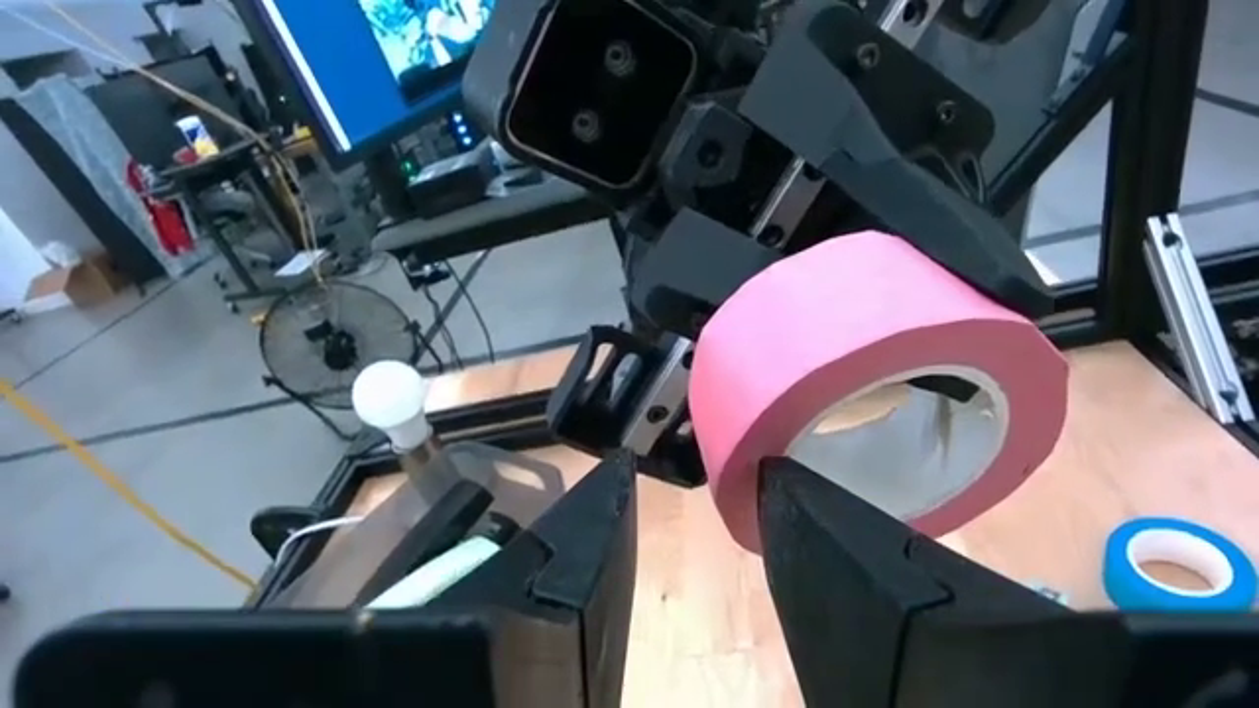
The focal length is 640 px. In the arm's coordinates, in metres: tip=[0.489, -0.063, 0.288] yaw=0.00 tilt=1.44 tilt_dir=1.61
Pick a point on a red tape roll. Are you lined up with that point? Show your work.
Red tape roll: pixel (854, 321)
Where the gripper would land, going straight down: (693, 471)
Error right in the image ≈ 0.029 m
Error up in the image ≈ -0.003 m
Image right, in the arm's axes = (cos(yaw), sin(yaw)) = (cos(0.00), sin(0.00)) = (1.000, 0.000)
Image up, in the arm's axes = (-sin(yaw), cos(yaw)) = (0.000, 1.000)
Move = error right · image right + error up · image up = 0.029 · (1.000, 0.000) + (-0.003) · (0.000, 1.000) = (0.029, -0.003) m
New position = tip + move = (0.489, -0.063) + (0.029, -0.003) = (0.518, -0.066) m
Length of the move = √(0.029² + (-0.003)²) = 0.029 m
Lined up (within 0.02 m)? 0.029 ≥ 0.02, so no
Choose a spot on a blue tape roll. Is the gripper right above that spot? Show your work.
Blue tape roll: pixel (1177, 541)
Where the gripper would land, going straight down: (693, 471)
Error right in the image ≈ 0.225 m
Error up in the image ≈ 0.171 m (measured in the arm's xy plane; from this camera angle, the point appears below the landing spot)
Image right, in the arm's axes = (cos(yaw), sin(yaw)) = (cos(0.00), sin(0.00)) = (1.000, 0.000)
Image up, in the arm's axes = (-sin(yaw), cos(yaw)) = (0.000, 1.000)
Move = error right · image right + error up · image up = 0.225 · (1.000, 0.000) + 0.171 · (0.000, 1.000) = (0.225, 0.171) m
New position = tip + move = (0.489, -0.063) + (0.225, 0.171) = (0.714, 0.108) m
Length of the move = √(0.225² + 0.171²) = 0.283 m
Lined up (within 0.02 m)? 0.283 ≥ 0.02, so no
